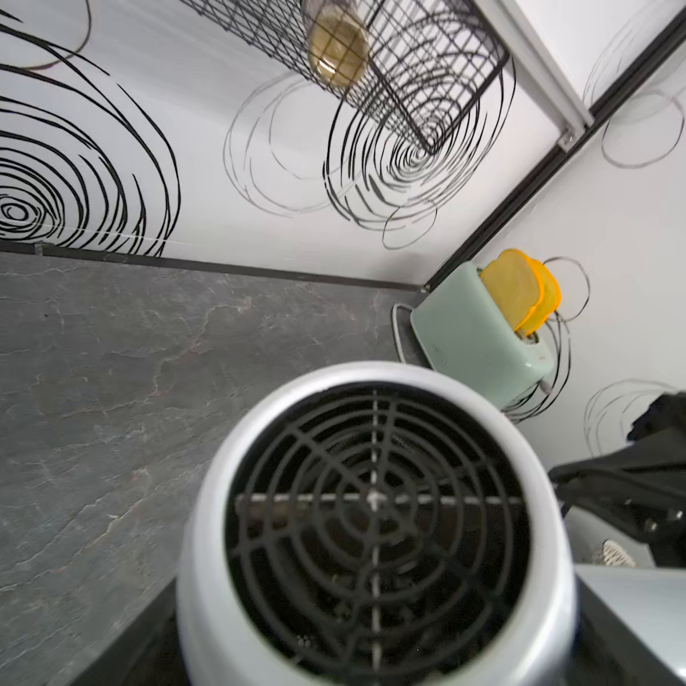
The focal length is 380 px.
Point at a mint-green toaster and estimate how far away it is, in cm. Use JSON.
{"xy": [472, 346], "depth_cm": 63.6}
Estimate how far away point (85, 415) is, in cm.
33.4
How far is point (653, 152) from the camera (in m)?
0.669
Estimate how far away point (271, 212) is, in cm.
54.7
